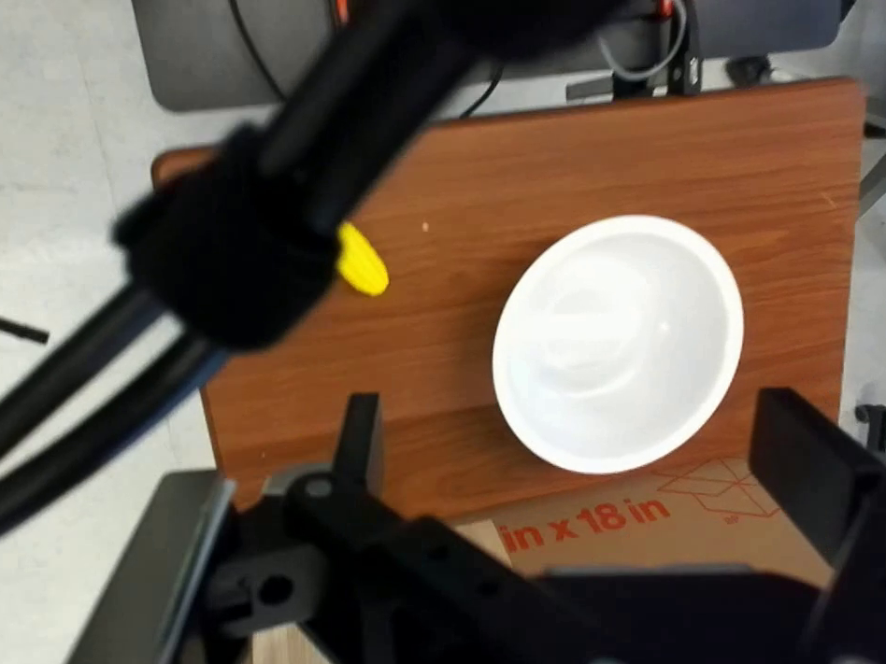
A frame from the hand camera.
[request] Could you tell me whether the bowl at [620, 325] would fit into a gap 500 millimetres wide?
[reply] yes
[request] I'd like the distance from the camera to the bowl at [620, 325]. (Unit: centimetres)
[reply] Maybe 58.2 centimetres.
